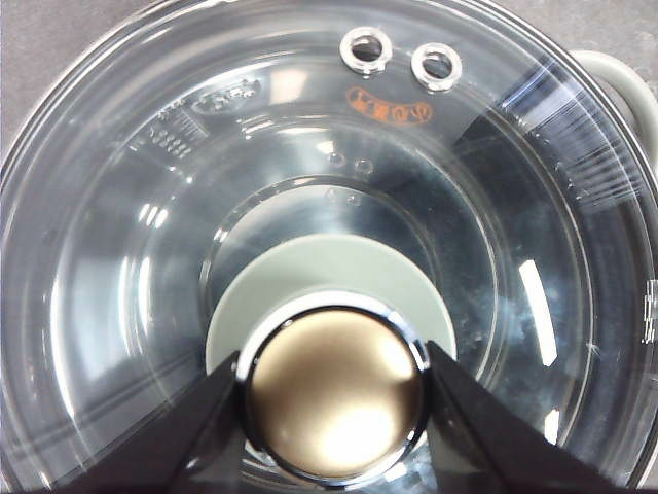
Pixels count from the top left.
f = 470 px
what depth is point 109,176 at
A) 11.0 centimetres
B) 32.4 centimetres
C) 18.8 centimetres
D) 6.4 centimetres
C
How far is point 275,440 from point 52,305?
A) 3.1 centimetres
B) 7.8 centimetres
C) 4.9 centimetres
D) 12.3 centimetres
D
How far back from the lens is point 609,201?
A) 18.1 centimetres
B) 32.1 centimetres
A
